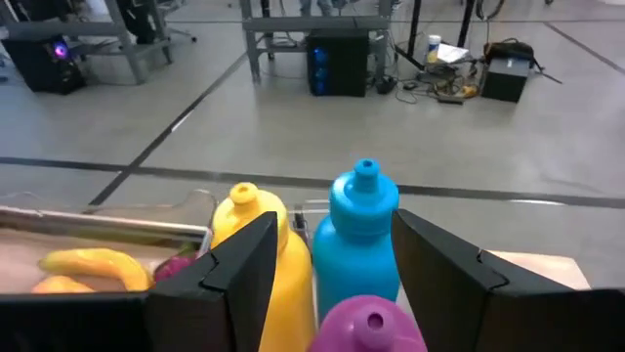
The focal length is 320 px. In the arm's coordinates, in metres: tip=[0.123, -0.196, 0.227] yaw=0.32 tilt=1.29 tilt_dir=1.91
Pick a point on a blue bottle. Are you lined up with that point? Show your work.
Blue bottle: at (354, 264)
Where the gripper would land if lowered straight down: (345, 324)
Offset right in the picture ≈ 0.011 m
Offset up in the picture ≈ 0.063 m
Picture right, in the arm's axes = (cos(yaw), sin(yaw)) = (cos(0.32), sin(0.32)) = (0.949, 0.315)
Picture up, in the arm's axes = (-sin(yaw), cos(yaw)) = (-0.315, 0.949)
Move = offset right × picture right + offset up × picture up = 0.011 × (0.949, 0.315) + 0.063 × (-0.315, 0.949) = (-0.009, 0.063) m
New position = tip + move = (0.123, -0.196) + (-0.009, 0.063) = (0.114, -0.133) m
Length of the move = √((-0.009)² + 0.063²) = 0.064 m
Lined up (within 0.02 m)? 0.064 ≥ 0.02, so no
